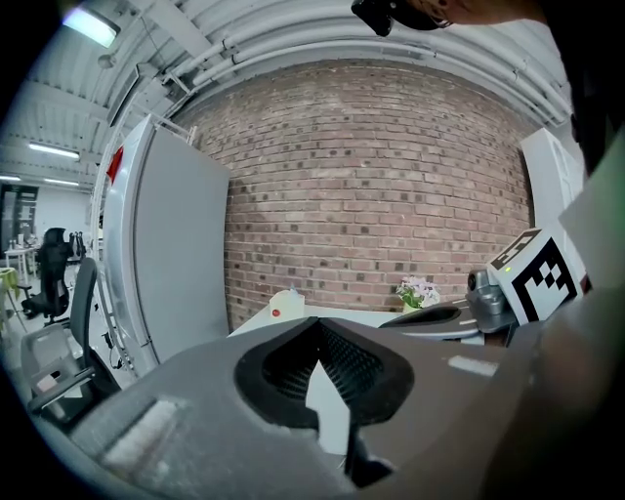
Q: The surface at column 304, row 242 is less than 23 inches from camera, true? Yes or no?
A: No.
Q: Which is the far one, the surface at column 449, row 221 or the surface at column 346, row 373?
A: The surface at column 449, row 221.
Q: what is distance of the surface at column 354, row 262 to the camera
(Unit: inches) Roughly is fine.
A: About 28 inches.
